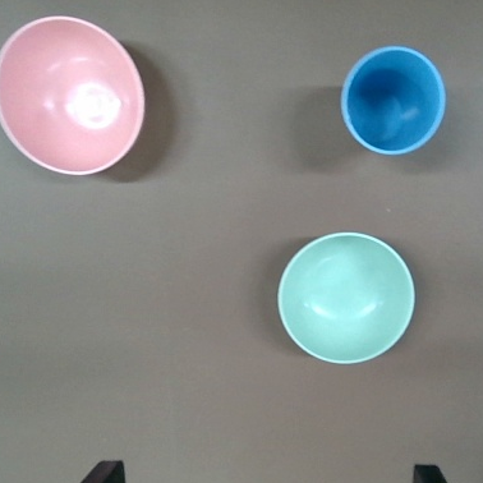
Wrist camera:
1. Would you mind estimating how wide the green bowl near x=346, y=286 is?
A) 74 millimetres B) 39 millimetres C) 139 millimetres
C
2. how far apart the blue bowl near x=392, y=88 and the green bowl near x=346, y=286
A) 587 millimetres B) 204 millimetres C) 346 millimetres D) 120 millimetres
B
